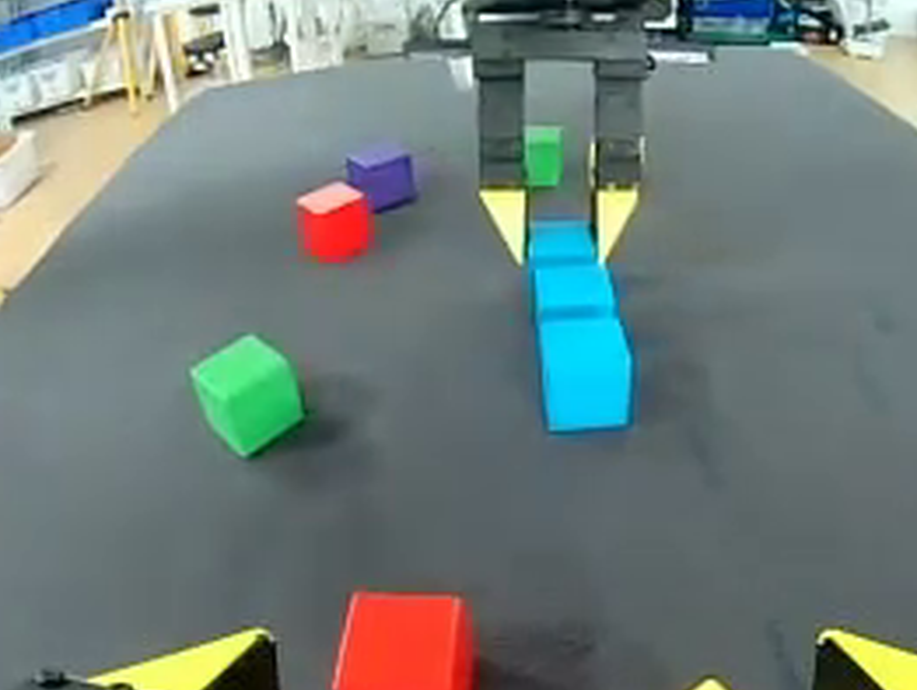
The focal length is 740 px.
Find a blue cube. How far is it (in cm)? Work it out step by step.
Position in the image: (586, 348)
Edge pixels: (583, 316), (591, 428)
Apparent size = √((591 − 583)² + (428 − 316)²) = 112 px
True size ≈ 4.2 cm
Distance = focal length × true size ÷ apparent size = 740 × 4.2 ÷ 112 = 27.8 cm
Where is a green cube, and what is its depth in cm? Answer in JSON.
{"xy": [250, 390], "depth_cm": 25.2}
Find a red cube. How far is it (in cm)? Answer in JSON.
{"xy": [404, 646], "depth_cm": 17.0}
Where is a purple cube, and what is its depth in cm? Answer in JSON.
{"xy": [383, 173], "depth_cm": 41.5}
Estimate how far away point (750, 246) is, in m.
0.388
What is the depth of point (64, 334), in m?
0.333
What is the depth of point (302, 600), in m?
0.214
